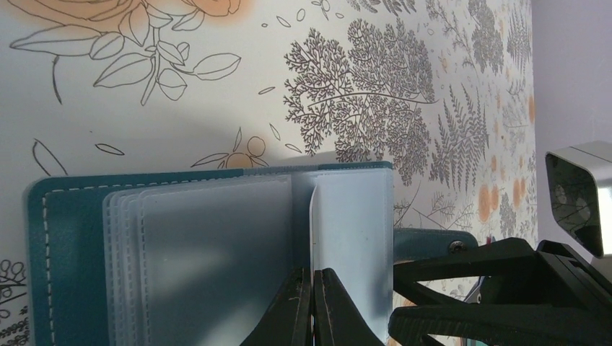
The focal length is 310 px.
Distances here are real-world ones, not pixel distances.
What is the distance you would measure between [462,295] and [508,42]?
13.10 inches

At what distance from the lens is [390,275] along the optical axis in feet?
0.56

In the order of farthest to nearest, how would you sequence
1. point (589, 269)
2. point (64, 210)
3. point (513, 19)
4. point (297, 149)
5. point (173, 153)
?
point (513, 19), point (589, 269), point (297, 149), point (173, 153), point (64, 210)

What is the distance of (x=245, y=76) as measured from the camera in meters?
0.12

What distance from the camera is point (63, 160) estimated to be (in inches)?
3.12

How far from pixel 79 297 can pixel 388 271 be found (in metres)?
0.14

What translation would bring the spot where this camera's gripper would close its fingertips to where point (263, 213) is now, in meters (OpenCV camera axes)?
(-0.018, -0.020, 0.018)

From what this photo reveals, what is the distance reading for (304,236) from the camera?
12.5cm

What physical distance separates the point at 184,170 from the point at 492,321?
0.453 ft

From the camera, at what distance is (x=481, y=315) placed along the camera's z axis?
0.14 metres

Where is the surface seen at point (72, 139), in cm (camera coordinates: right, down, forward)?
(-6.1, -0.9, 8.1)

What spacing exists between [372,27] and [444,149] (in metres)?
0.12

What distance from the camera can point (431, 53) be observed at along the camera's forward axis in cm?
23.7

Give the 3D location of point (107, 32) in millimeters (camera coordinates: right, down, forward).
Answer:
(-56, -39, 87)

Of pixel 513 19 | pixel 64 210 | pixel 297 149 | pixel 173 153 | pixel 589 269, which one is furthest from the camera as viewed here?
pixel 513 19

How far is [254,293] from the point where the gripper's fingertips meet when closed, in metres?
0.03

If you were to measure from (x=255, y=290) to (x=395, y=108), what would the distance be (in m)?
0.14

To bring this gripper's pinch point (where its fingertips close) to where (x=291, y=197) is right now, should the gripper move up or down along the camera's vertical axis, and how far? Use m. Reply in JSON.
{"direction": "up", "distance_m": 0.025}

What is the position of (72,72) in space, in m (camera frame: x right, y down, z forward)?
(-0.062, -0.026, 0.081)

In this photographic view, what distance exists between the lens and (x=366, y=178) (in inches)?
6.10

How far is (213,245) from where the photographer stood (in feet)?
0.33

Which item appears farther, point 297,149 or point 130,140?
point 297,149

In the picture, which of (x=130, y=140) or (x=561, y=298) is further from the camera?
(x=561, y=298)

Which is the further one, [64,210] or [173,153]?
[173,153]

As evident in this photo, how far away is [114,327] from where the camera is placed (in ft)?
0.27

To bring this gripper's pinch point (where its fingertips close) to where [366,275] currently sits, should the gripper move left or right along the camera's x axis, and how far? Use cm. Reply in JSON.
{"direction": "right", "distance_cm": 2.8}

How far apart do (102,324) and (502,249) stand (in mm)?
188
